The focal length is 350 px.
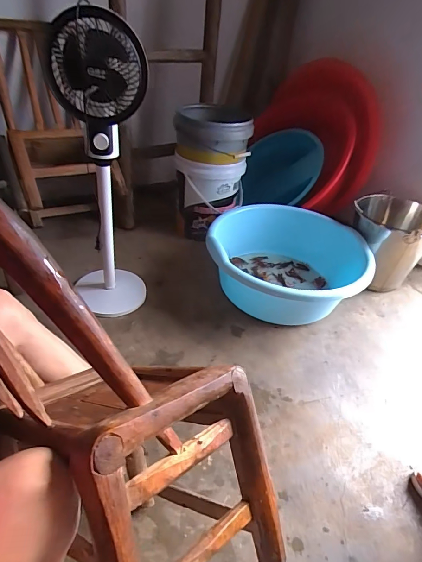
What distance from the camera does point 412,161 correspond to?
146.4cm

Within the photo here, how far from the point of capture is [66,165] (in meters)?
1.240

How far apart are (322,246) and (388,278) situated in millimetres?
276

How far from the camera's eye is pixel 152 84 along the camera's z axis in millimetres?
1272

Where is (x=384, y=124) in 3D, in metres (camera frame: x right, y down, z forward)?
(0.687, -0.615, 1.482)

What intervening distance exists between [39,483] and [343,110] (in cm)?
169.3

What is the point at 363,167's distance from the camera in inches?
61.65

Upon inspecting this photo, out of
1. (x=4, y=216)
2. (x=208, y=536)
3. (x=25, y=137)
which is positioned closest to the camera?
(x=4, y=216)

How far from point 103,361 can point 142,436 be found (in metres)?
0.094

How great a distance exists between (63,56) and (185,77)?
601 mm

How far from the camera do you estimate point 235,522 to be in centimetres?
46.6

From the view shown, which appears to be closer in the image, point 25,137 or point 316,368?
point 316,368

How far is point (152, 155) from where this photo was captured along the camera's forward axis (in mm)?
1433

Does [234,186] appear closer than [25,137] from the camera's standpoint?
No

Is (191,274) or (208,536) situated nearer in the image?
(208,536)

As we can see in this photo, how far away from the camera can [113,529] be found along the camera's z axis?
32.9cm

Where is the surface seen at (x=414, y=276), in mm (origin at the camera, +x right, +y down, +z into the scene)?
(850, -15, 1517)

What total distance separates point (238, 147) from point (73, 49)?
0.678 meters

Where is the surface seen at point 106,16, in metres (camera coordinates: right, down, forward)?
(-0.198, -0.499, 0.709)

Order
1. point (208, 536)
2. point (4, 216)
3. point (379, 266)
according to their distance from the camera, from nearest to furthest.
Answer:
point (4, 216), point (208, 536), point (379, 266)

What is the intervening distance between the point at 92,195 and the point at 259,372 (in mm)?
967

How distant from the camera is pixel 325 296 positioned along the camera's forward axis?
105.7 cm

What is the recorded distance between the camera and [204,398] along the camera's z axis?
451 millimetres
